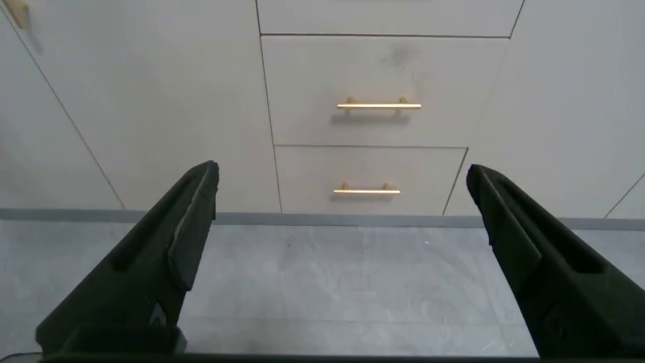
Q: Give an estimate of the overall length of the drawer seen at column 419, row 170.
A: ~0.440 m.
Q: Which object, the drawer seen at column 419, row 170 or the gold handle seen at column 404, row 105, has more distance to the camera?
A: The drawer.
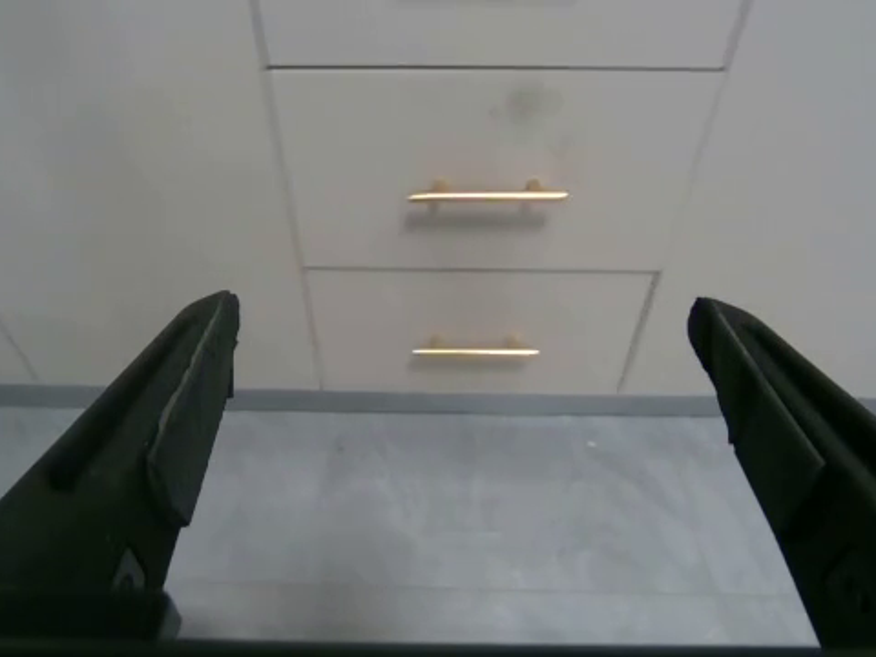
Q: Which object, the drawer seen at column 566, row 316 or the gold handle seen at column 533, row 192, has more distance to the camera?
A: The drawer.
